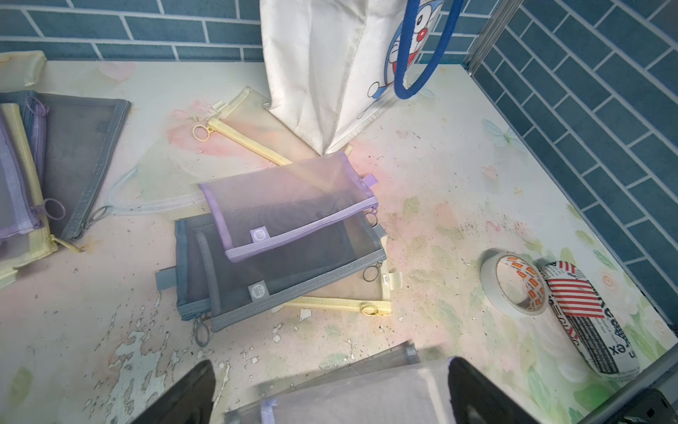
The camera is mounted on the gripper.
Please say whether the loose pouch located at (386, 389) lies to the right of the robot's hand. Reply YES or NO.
YES.

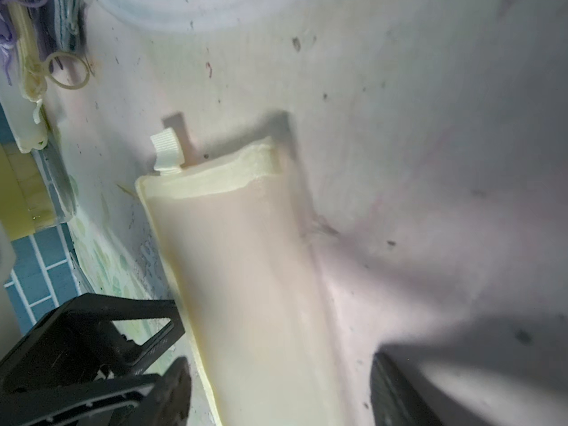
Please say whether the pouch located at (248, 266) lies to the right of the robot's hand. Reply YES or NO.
NO.

